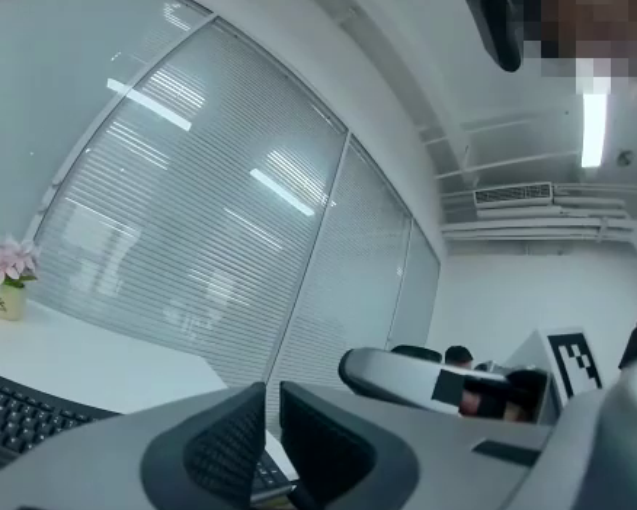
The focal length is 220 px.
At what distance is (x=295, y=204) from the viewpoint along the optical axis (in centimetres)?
107.8

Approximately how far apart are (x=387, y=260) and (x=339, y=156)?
2.772 feet

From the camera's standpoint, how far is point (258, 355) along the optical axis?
87.8 cm

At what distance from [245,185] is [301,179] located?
33.7 centimetres

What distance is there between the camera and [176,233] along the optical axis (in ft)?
2.189

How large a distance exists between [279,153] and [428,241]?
1992mm

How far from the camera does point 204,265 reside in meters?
0.735

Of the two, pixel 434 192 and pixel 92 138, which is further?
pixel 434 192

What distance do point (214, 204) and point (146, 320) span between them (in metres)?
0.500

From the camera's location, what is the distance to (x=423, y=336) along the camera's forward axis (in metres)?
2.377

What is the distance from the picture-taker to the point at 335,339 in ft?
4.070

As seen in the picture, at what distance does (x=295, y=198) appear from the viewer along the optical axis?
3.544ft

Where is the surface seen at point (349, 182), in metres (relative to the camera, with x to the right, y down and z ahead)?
(0.207, -0.465, 1.416)

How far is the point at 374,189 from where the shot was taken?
5.382ft

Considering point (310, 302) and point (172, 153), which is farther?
point (310, 302)

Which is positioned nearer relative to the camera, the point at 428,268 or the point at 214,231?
the point at 214,231

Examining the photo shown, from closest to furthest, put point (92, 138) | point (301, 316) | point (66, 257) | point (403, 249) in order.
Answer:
point (66, 257)
point (92, 138)
point (301, 316)
point (403, 249)

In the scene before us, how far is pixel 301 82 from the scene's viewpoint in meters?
1.150

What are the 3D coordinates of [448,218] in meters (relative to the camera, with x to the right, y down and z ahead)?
(1.813, -0.515, 2.976)

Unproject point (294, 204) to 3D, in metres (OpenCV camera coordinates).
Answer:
(-0.113, -0.252, 1.073)

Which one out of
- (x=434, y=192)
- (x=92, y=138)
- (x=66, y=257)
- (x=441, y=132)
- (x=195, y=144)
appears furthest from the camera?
(x=434, y=192)

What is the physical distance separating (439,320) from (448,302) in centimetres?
24.8

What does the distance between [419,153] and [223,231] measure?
8.062ft
